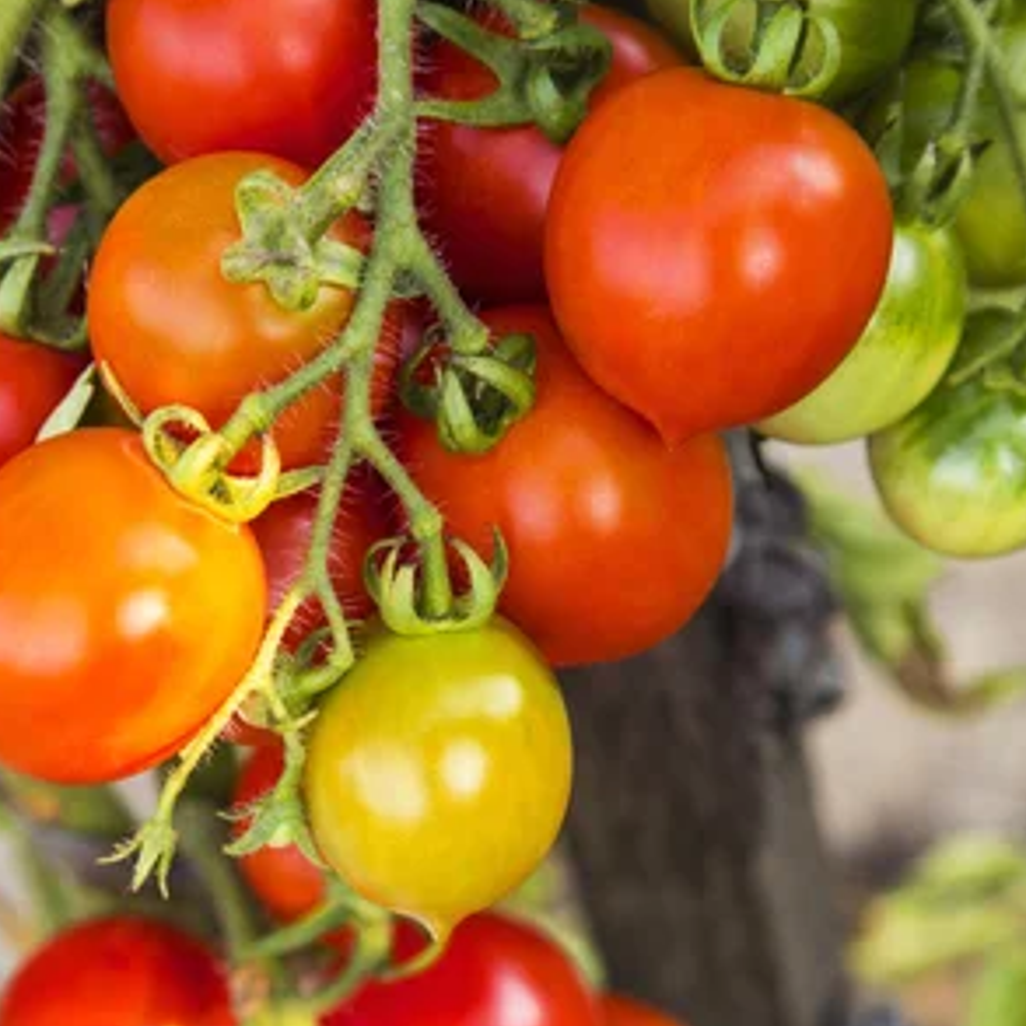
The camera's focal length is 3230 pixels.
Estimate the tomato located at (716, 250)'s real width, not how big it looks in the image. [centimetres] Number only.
3.9
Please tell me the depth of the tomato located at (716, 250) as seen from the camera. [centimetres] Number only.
37.2
